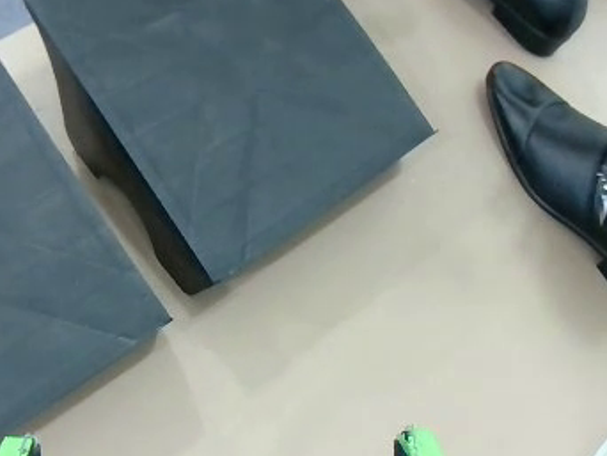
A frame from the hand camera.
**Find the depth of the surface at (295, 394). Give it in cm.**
43.7cm

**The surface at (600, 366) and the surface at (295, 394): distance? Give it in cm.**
27.3cm

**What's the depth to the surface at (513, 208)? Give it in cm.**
55.0cm

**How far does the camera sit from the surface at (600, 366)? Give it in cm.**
50.4cm

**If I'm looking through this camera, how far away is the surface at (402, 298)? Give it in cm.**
48.8cm

